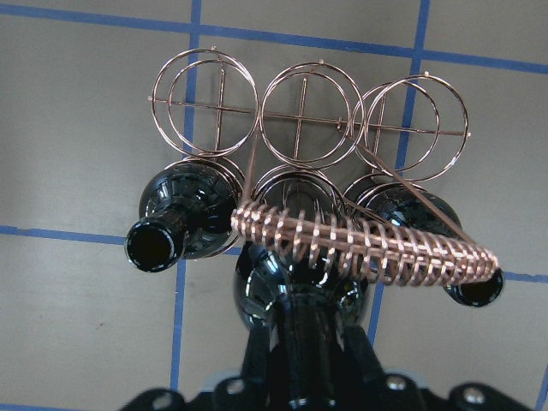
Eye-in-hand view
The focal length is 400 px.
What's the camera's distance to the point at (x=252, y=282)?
19 centimeters
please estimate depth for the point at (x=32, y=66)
42 centimeters
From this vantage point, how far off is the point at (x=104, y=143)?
44 centimeters
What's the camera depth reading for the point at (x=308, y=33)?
42 centimeters
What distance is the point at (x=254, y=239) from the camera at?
14 centimeters
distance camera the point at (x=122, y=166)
44 centimeters
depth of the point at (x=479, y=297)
21 centimeters
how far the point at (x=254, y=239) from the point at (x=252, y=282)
6 centimeters
